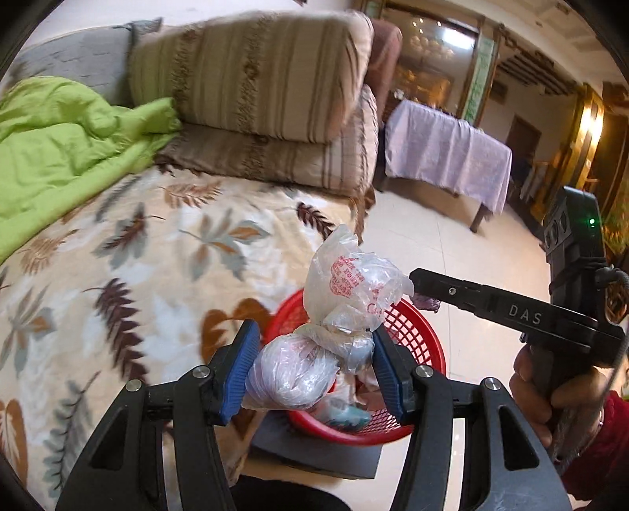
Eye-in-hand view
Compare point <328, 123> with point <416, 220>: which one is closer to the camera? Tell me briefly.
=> Pretty sure it's point <328, 123>.
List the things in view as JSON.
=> ["bed", "striped pillows", "green blanket", "plastic bag", "red bin", "gripper", "hand", "table with cloth", "tiled floor"]
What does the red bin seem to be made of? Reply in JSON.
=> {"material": "plastic"}
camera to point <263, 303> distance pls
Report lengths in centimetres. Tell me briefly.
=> Its depth is about 28.4 centimetres.
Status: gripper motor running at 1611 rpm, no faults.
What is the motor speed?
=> The gripper motor is running at 1611 rpm.
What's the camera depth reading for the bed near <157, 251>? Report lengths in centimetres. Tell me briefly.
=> 29.9 centimetres, roughly.
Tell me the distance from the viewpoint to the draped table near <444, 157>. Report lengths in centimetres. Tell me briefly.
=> The camera is 145.0 centimetres from the draped table near <444, 157>.
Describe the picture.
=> A gripper holds a bunched-up white plastic bag over a red bin beside a bed with leaf-patterned bedding, with a cloth-covered table in the background.
